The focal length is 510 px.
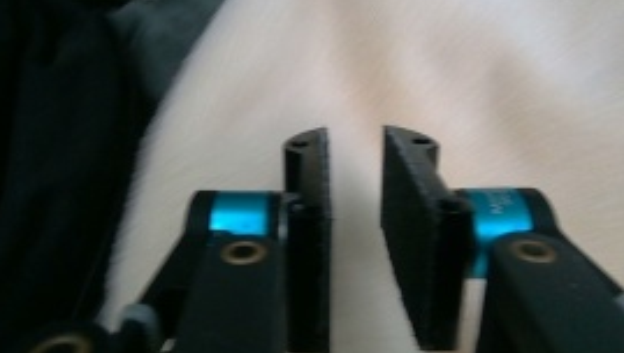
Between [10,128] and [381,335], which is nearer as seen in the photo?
[381,335]

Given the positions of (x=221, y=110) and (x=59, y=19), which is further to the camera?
(x=59, y=19)

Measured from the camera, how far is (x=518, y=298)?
0.203 ft

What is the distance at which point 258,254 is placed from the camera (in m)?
0.07

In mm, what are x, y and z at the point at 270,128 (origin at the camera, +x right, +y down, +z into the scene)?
(-16, -19, 195)

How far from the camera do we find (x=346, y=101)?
203 millimetres

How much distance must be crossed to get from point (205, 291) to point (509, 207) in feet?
0.16

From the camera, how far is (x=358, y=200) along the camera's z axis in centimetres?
18.3

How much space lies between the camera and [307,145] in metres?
0.11

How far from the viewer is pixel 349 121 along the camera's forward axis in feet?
0.65

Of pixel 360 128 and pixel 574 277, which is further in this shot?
pixel 360 128

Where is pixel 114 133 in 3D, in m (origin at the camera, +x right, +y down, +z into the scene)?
(-0.098, -0.021, 0.248)

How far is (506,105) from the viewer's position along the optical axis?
0.20m

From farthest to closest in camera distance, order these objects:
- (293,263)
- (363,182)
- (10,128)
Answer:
(10,128)
(363,182)
(293,263)

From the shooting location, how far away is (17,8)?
0.25m

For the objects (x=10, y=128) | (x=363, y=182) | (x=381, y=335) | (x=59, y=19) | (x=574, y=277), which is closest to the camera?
(x=574, y=277)

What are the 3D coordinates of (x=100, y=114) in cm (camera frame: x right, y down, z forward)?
(-10.3, -3.0, 24.2)

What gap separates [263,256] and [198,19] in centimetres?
28.7

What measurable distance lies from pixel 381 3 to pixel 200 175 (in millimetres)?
113

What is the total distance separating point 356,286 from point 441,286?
0.295 ft

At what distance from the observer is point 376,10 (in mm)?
224

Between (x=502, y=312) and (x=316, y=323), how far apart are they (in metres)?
0.03
